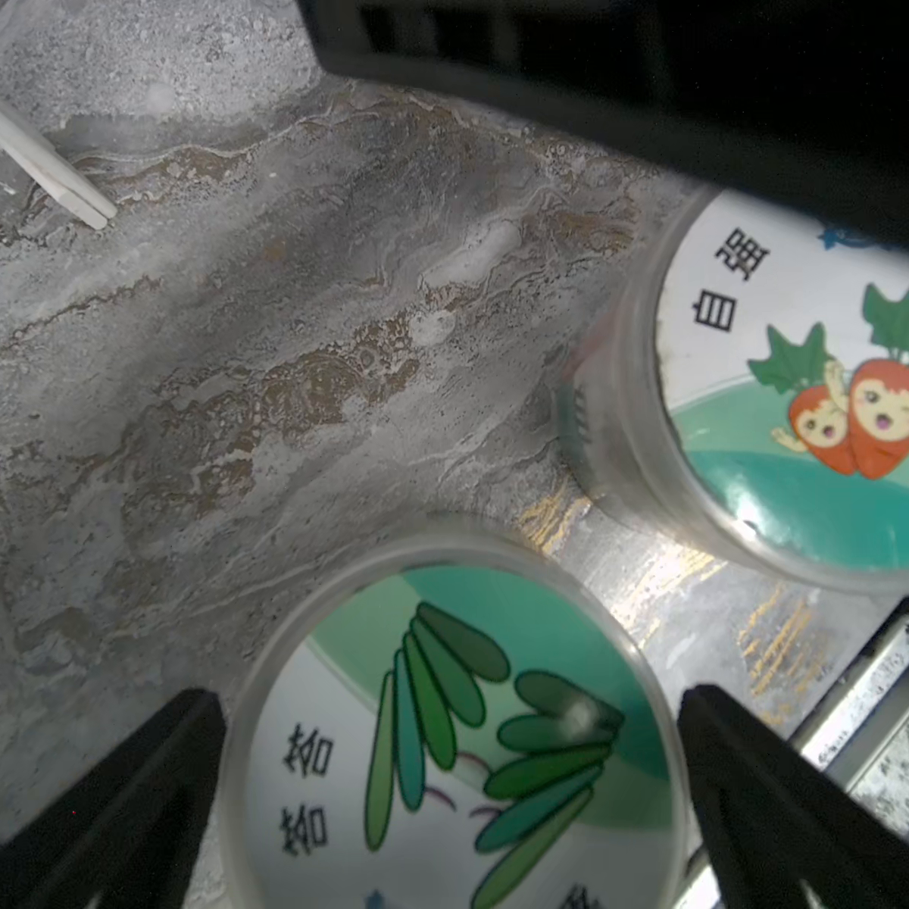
finger-to-carrot-lidded seed container at x=456, y=765 gap: 13 mm
